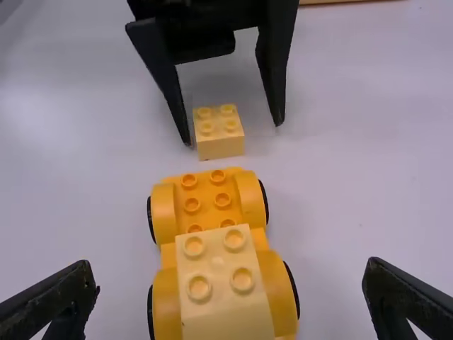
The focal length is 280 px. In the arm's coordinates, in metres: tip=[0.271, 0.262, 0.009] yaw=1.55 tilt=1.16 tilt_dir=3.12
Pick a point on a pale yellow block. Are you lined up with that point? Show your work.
Pale yellow block: pixel (224, 301)
Going straight down, the gripper lands at: (229, 284)
Error right in the image ≈ -0.002 m
Error up in the image ≈ -0.006 m
Image right, in the arm's axes = (cos(yaw), sin(yaw)) = (cos(1.55), sin(1.55)) = (0.021, 1.000)
Image up, in the arm's axes = (-sin(yaw), cos(yaw)) = (-1.000, 0.021)
Move = error right × image right + error up × image up = -0.002 × (0.021, 1.000) + (-0.006) × (-1.000, 0.021) = (0.006, -0.002) m
Target = tip + move = (0.271, 0.262) + (0.006, -0.002) = (0.277, 0.260) m
Length of the move = √(0.006² + (-0.002)²) = 0.006 m
Lined up (within 0.02 m)? 0.006 < 0.02, so yes
